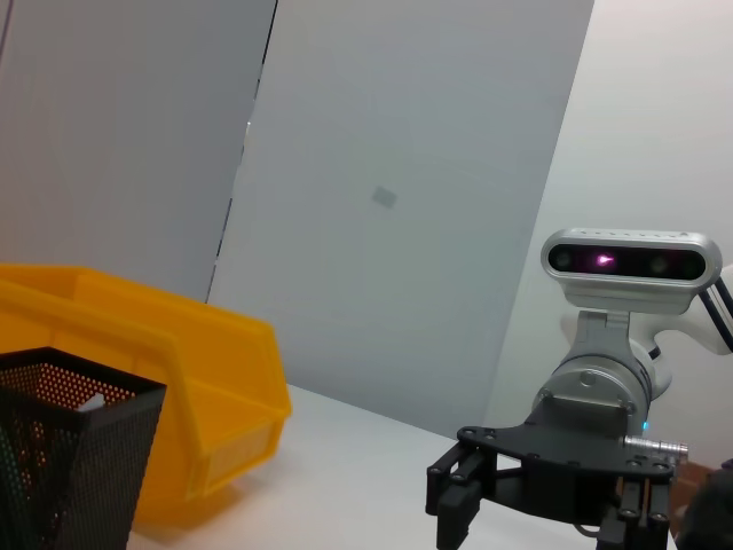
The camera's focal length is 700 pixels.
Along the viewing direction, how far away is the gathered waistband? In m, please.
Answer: The camera can't see the gathered waistband from here.
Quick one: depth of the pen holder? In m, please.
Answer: 0.287 m
